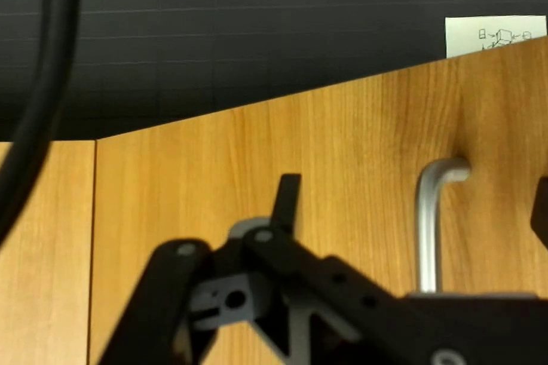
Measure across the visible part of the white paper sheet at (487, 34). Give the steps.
Actual span ≈ 18.2 cm
Opposite edges: (445, 37), (546, 32)
Span in the image = √((546 − 445)² + (37 − 32)²) = 101 px
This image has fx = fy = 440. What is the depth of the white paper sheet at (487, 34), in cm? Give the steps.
Distance = focal length × actual span ÷ span in the image = 440 × 18.2 ÷ 101 = 79.3 cm
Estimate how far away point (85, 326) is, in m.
0.44
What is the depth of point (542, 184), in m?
0.16
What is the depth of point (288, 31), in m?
0.79
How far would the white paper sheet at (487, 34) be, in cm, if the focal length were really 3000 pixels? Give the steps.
Distance = focal length × actual span ÷ span in the image = 3000 × 18.2 ÷ 101 = 540.6 cm
